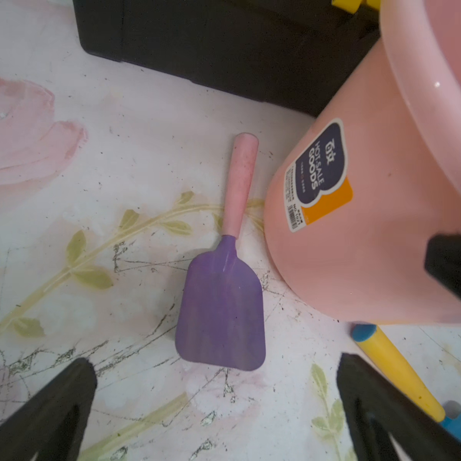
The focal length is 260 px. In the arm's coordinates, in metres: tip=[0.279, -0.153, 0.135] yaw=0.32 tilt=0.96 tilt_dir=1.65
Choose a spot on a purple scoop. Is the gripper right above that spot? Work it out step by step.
Purple scoop: at (219, 333)
Where the gripper would land: (166, 363)
Error right in the image ≈ 0.038 m
Error up in the image ≈ 0.020 m
Image right, in the arm's axes = (cos(yaw), sin(yaw)) = (cos(0.32), sin(0.32)) = (0.949, 0.315)
Image up, in the arm's axes = (-sin(yaw), cos(yaw)) = (-0.315, 0.949)
Move = error right × image right + error up × image up = 0.038 × (0.949, 0.315) + 0.020 × (-0.315, 0.949) = (0.030, 0.031) m
Goal = tip + move = (0.279, -0.153) + (0.030, 0.031) = (0.309, -0.122) m
Distance to move = √(0.030² + 0.031²) = 0.043 m
Lined up (within 0.02 m)? 0.043 ≥ 0.02, so no
